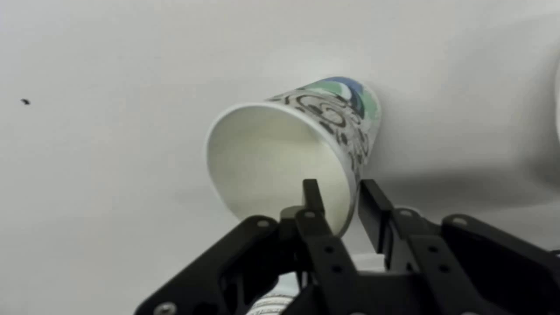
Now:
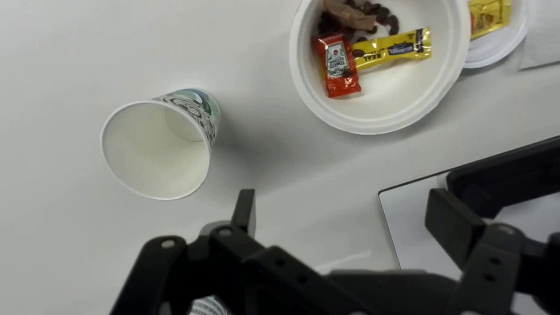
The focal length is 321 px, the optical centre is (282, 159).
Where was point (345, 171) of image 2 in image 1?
[521, 224]
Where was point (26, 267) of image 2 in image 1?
[66, 249]
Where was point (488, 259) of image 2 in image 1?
on the gripper
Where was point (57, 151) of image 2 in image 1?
[144, 122]
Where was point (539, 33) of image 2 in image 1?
out of view
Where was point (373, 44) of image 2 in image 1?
out of view
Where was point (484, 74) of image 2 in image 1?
out of view
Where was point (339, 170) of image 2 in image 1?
[513, 222]
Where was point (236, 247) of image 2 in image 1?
on the gripper
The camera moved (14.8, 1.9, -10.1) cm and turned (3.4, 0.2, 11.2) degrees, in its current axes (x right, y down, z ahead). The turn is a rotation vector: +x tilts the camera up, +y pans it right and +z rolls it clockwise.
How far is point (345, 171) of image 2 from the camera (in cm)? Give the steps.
Same point in image 1: (521, 224)
Lens distortion: small
Corrected for the turn = (521, 224) rotated by (-3.4, -0.2, -11.2) degrees = (531, 196)
Disparity in x = 531 - 345 = 186 px
Pixels from centre = 531 - 282 = 249 px
Depth = (focal length * move right - pixels from centre * move ahead) / disparity = (321 * 14.8 - 249 * (-10.1)) / 186 = (4750.8 - (-2514.9)) / 186 = 7265.7 / 186 = 39.1 cm
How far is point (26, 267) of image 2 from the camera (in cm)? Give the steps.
Same point in image 1: (66, 249)
Lens distortion: small
Corrected for the turn = (66, 249) rotated by (-3.4, -0.2, -11.2) degrees = (83, 312)
Disparity in x = 83 - 26 = 57 px
Pixels from centre = 83 - 282 = -199 px
Depth = (focal length * move right - pixels from centre * move ahead) / disparity = (321 * 14.8 - (-199) * (-10.1)) / 57 = (4750.8 - 2009.9) / 57 = 2740.9 / 57 = 48.1 cm
